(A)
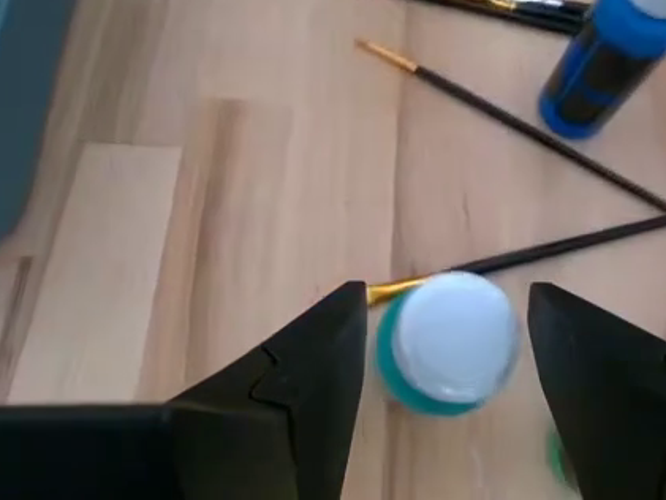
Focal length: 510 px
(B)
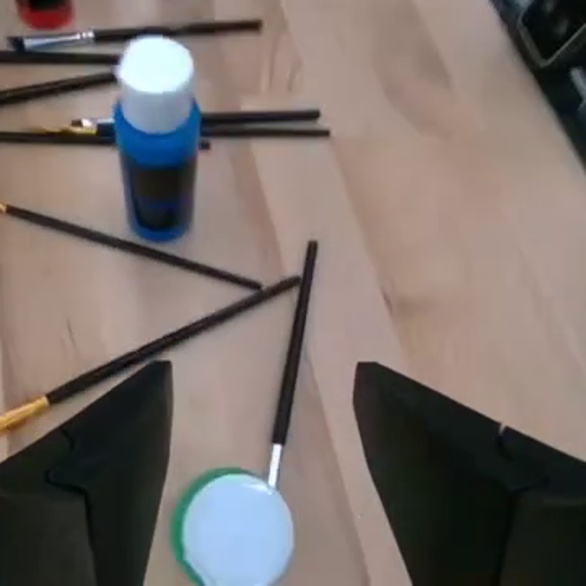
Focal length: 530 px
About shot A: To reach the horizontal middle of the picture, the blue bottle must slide left.
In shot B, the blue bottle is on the left.
